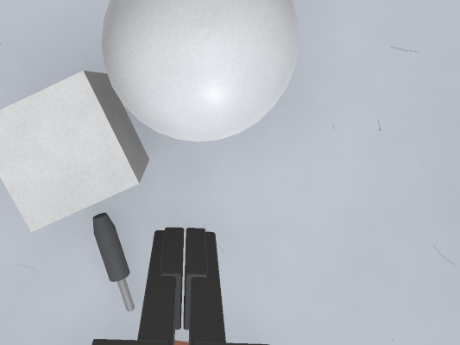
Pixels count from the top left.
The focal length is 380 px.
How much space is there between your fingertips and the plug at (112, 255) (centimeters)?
3.4 cm.
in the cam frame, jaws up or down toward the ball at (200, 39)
Up.
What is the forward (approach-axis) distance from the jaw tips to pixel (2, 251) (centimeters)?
1.5 cm.
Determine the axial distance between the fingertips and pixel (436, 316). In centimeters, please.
1.3 cm.
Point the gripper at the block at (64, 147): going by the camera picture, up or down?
Up.
